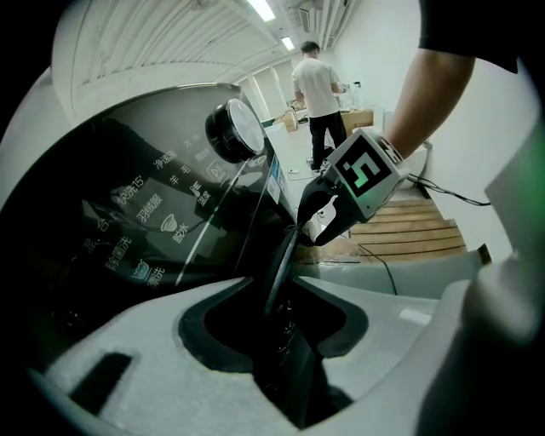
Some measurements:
[request] Estimate the camera's range to pixel (x=197, y=282).
[reply] 8.4 centimetres
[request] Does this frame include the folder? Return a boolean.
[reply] false
[request] Does pixel (x=232, y=126) lie beyond 20 centimetres of the camera? Return a boolean.
[reply] false
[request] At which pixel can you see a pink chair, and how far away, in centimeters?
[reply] not visible
[request] In this picture, how far from the camera is the round control dial?
[reply] 10.3 centimetres
